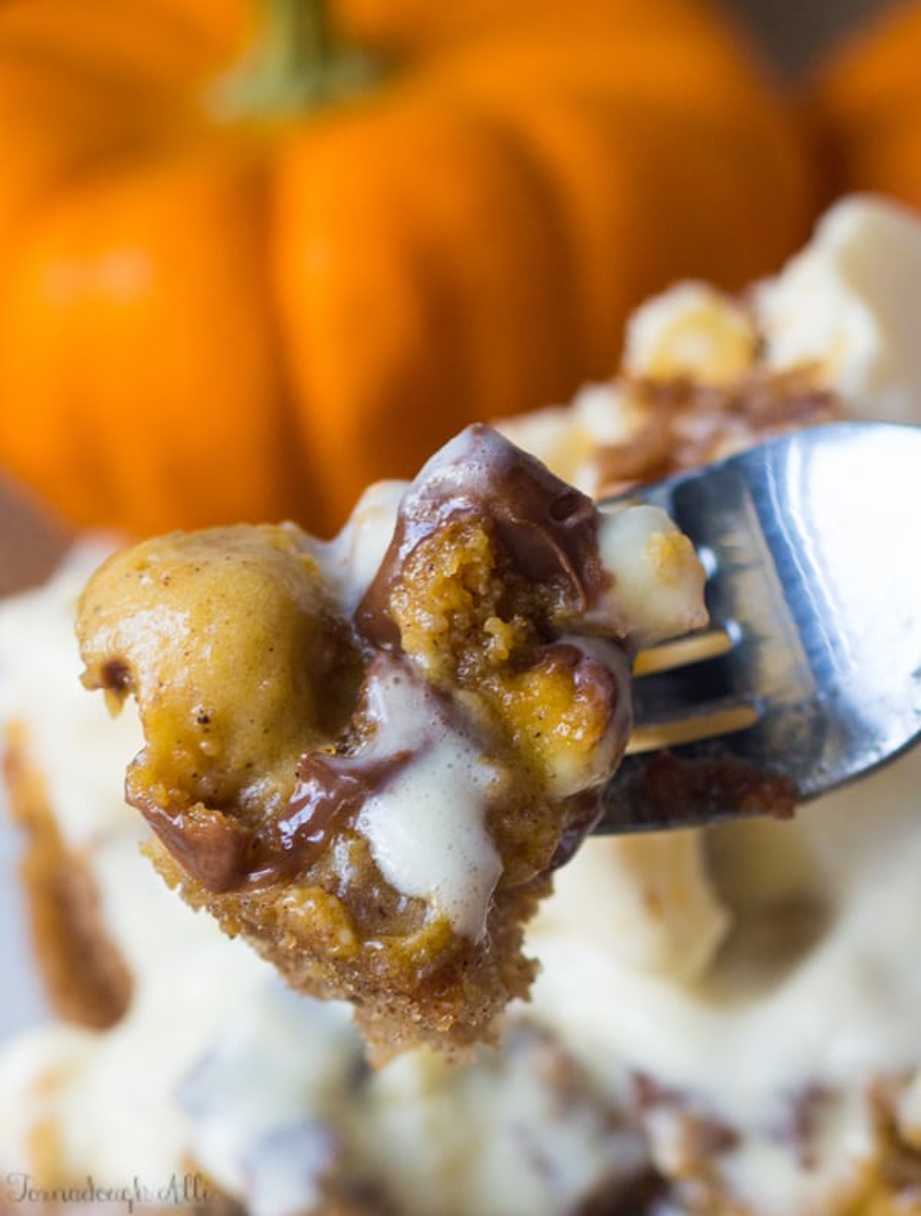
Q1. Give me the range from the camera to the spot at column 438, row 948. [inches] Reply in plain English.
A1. I'd estimate 5.9 inches.

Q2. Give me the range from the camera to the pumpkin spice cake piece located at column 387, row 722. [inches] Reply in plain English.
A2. I'd estimate 6.1 inches.

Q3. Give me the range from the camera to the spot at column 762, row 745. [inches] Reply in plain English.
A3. I'd estimate 7.3 inches.

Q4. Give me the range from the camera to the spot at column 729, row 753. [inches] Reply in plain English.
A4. I'd estimate 7.3 inches.

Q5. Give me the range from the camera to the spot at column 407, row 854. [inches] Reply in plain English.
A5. I'd estimate 6.0 inches.

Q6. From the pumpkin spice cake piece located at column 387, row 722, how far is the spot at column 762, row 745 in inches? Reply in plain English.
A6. It's about 1.7 inches.

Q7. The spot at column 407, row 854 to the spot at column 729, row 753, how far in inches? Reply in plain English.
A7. I get 1.7 inches.

